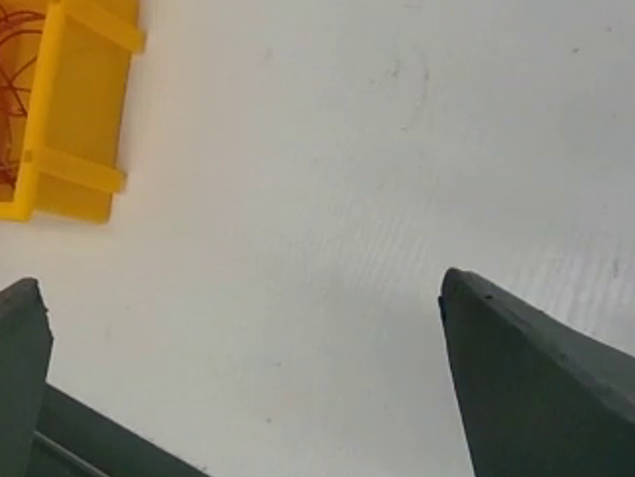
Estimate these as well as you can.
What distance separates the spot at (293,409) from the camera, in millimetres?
Around 394 millimetres
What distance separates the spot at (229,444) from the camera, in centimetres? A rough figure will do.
Around 41 centimetres
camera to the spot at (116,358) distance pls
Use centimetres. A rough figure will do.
Around 44 centimetres
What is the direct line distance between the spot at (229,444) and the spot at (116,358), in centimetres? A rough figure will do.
Around 9 centimetres
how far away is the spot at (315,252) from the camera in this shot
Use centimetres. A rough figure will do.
Around 40 centimetres
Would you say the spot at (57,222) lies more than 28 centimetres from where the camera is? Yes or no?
Yes
